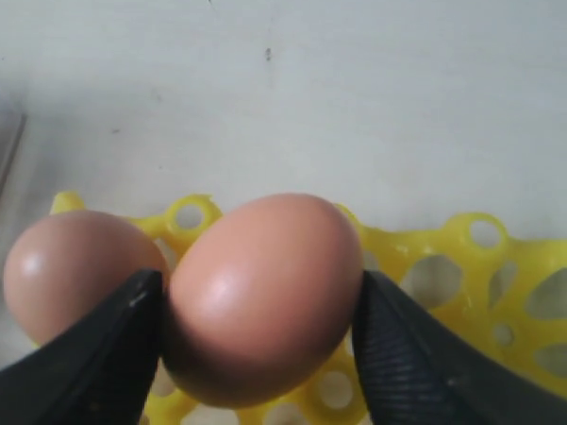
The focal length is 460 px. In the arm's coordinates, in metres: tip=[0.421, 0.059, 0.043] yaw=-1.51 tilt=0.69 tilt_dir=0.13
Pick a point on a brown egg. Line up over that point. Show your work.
Brown egg: at (265, 302)
Where the gripper would land: (261, 301)
Gap right in the image ≈ 0.002 m
Gap up in the image ≈ -0.002 m
Image right, in the arm's axes = (cos(yaw), sin(yaw)) = (cos(-1.51), sin(-1.51)) = (0.061, -0.998)
Image up, in the arm's axes = (-sin(yaw), cos(yaw)) = (0.998, 0.061)
Move = gap right × image right + gap up × image up = 0.002 × (0.061, -0.998) + (-0.002) × (0.998, 0.061) = (-0.002, -0.002) m
Goal = tip + move = (0.421, 0.059) + (-0.002, -0.002) = (0.419, 0.057) m
Length of the move = √((-0.002)² + (-0.002)²) = 0.003 m
Already lined up (within 0.02 m)? 0.003 < 0.02, so yes
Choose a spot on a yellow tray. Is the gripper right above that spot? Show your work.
Yellow tray: at (416, 255)
Where the gripper would land: (261, 301)
Gap right in the image ≈ 0.056 m
Gap up in the image ≈ 0.022 m
Image right, in the arm's axes = (cos(yaw), sin(yaw)) = (cos(-1.51), sin(-1.51)) = (0.061, -0.998)
Image up, in the arm's axes = (-sin(yaw), cos(yaw)) = (0.998, 0.061)
Move = gap right × image right + gap up × image up = 0.056 × (0.061, -0.998) + 0.022 × (0.998, 0.061) = (0.025, -0.055) m
Goal = tip + move = (0.421, 0.059) + (0.025, -0.055) = (0.446, 0.004) m
Length of the move = √(0.025² + (-0.055)²) = 0.060 m
Lined up (within 0.02 m)? 0.060 ≥ 0.02, so no
